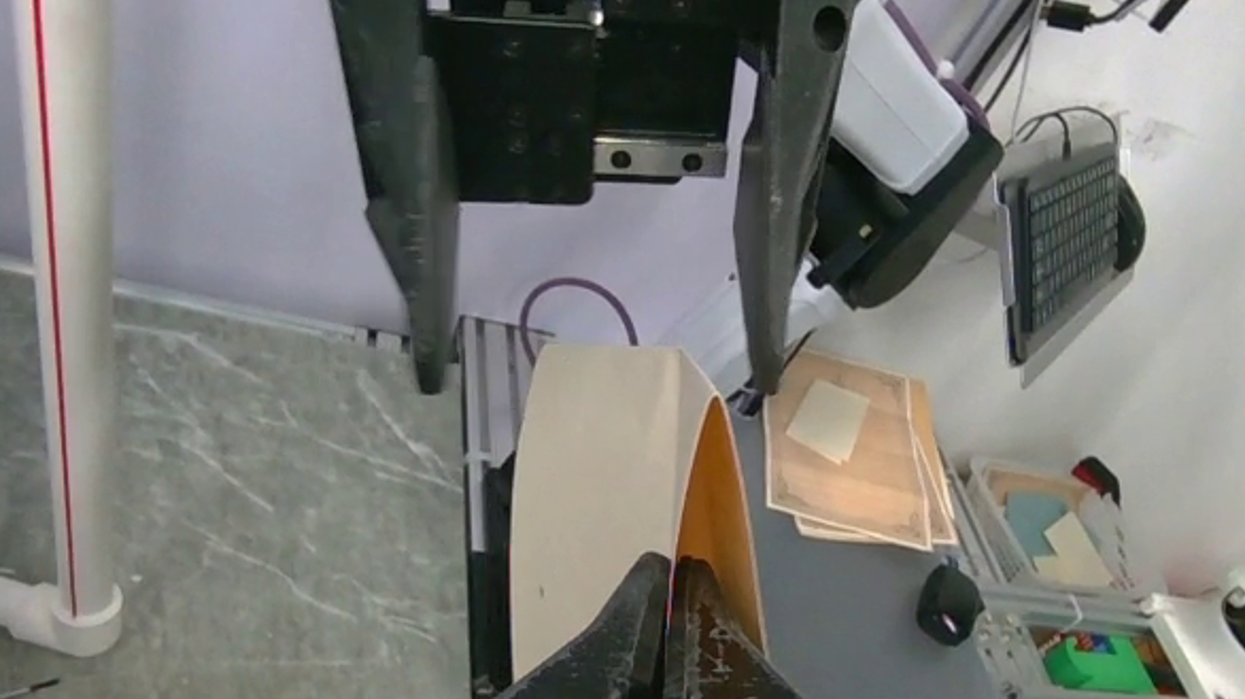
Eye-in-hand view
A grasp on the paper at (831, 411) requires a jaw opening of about 3.0 in.
